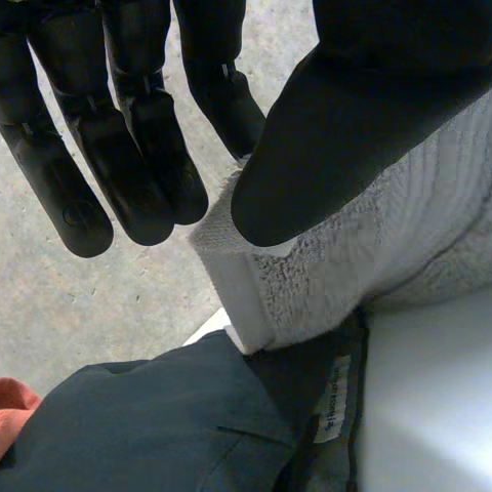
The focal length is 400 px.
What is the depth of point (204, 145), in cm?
62.6
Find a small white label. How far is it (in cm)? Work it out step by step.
Location: (331, 409)
Opposite edges: (321, 398), (345, 400)
Apparent span = √((345 - 321)² + (400 - 398)²) = 24 px
Physical span ≈ 1.4 cm
Distance = focal length × physical span / apparent span = 400 × 1.4 / 24 = 23.3 cm
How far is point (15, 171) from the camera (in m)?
0.570
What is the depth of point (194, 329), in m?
0.620
